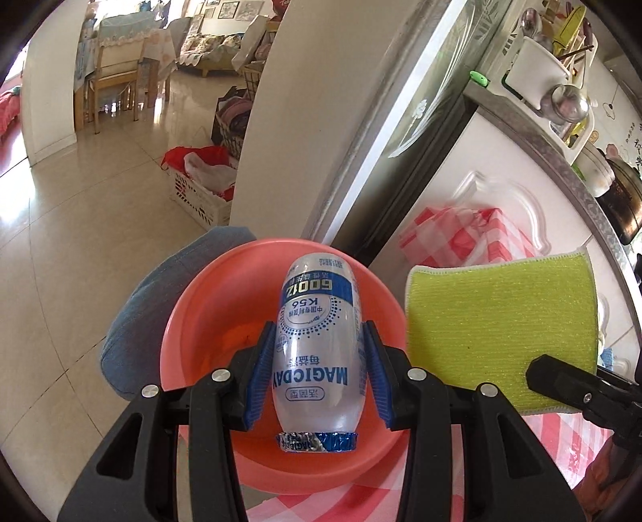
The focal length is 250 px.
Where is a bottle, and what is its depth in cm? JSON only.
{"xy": [319, 355], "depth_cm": 8.9}
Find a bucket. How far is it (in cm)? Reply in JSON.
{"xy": [244, 278], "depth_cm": 23.0}
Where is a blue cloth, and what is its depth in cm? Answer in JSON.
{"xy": [130, 354], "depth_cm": 15.6}
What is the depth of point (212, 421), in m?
0.05
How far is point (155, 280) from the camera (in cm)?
18.5
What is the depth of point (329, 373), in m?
0.09
